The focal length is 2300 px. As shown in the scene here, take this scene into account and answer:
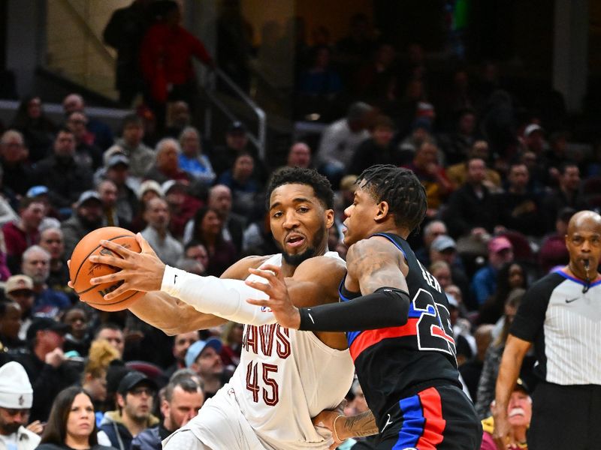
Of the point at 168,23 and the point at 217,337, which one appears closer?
the point at 217,337

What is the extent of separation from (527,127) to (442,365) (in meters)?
25.0

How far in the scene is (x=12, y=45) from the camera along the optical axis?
30734 millimetres

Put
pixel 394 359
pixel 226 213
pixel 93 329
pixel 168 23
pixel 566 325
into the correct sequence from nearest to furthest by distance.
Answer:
pixel 394 359 → pixel 566 325 → pixel 93 329 → pixel 226 213 → pixel 168 23

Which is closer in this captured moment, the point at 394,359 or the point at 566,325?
the point at 394,359

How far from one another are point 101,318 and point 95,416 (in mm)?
3325

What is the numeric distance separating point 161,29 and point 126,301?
18.8 metres

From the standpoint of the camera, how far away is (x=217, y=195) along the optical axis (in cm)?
2362

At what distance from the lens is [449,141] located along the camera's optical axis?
31484mm

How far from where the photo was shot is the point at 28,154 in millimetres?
25109

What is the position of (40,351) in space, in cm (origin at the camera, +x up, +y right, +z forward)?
(-98, -201, 1778)

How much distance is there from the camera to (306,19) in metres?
39.9

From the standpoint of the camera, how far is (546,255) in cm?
2439

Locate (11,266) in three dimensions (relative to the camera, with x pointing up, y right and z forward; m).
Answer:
(-0.38, -2.65, 21.09)

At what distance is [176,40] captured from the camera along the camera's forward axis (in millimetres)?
28594

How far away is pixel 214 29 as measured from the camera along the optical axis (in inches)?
1273

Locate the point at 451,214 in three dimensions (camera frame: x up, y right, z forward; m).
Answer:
(0.11, 1.72, 26.06)

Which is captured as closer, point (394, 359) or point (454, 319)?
point (394, 359)

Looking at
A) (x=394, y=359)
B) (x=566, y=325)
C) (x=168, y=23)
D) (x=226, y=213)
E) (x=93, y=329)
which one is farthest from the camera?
(x=168, y=23)

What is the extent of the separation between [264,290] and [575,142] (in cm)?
2869

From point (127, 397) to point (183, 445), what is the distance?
22.3ft

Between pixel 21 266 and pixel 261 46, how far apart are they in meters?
13.1

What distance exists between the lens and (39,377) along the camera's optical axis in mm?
17297
